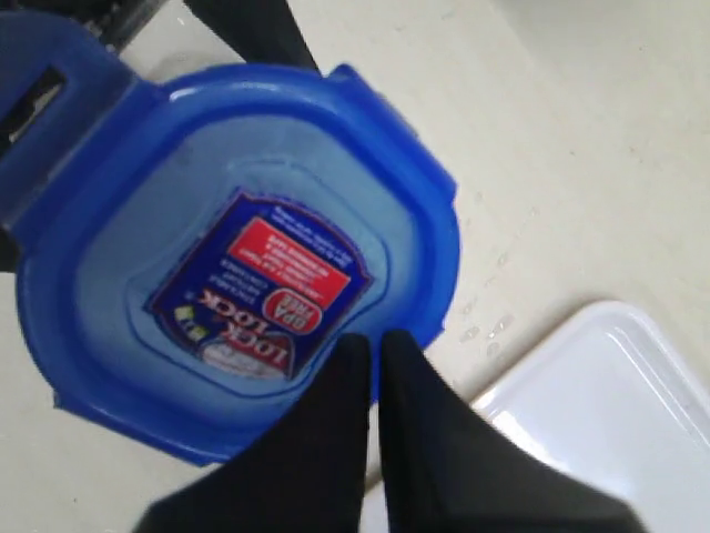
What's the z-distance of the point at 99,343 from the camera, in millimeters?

123 millimeters

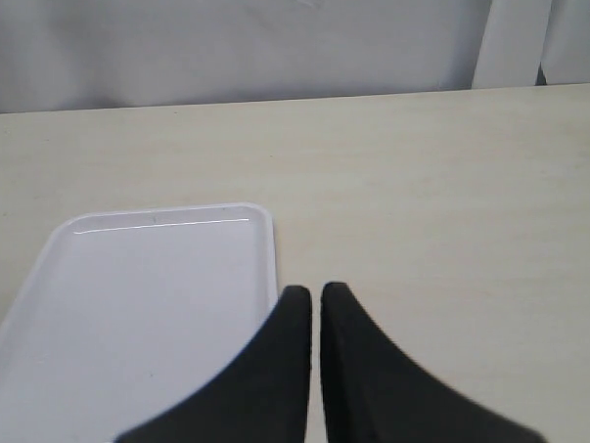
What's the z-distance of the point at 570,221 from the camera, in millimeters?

438 millimeters

